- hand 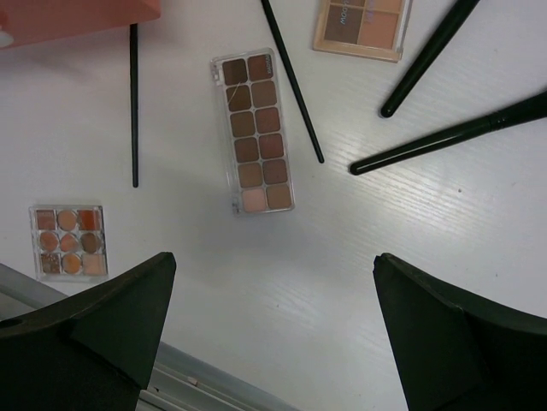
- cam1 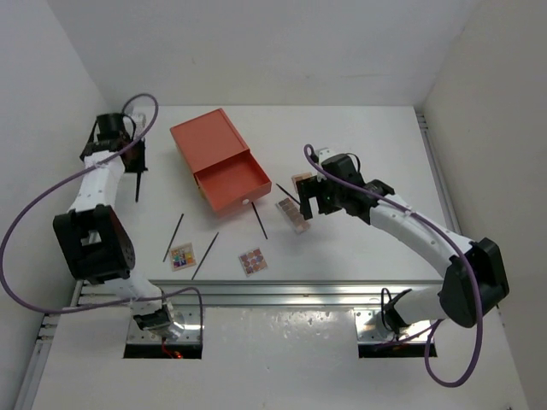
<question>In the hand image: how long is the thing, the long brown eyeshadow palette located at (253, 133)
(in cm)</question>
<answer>13.0</answer>
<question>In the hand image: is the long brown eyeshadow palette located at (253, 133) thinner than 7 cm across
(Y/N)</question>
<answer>Y</answer>
